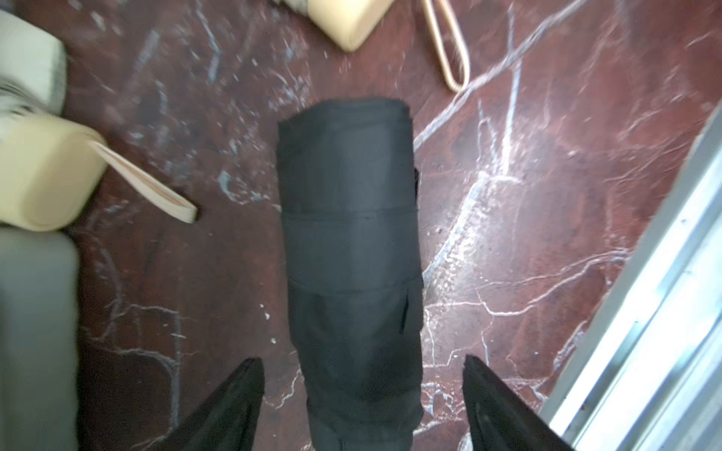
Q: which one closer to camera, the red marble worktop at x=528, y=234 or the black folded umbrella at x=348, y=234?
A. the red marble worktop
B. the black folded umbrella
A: B
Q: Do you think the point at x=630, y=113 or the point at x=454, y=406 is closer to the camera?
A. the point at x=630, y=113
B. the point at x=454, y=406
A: A
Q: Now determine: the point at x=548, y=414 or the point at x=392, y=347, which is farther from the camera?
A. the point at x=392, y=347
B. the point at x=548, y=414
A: B
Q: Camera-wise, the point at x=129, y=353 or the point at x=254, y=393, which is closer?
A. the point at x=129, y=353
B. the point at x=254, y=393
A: B
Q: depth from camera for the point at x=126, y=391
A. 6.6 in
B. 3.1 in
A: A
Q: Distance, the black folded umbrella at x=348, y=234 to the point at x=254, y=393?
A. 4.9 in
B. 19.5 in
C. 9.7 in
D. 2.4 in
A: D
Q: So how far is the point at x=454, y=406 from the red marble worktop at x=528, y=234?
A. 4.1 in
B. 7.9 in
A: A
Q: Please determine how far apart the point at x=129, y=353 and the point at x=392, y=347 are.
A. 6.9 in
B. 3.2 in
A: A
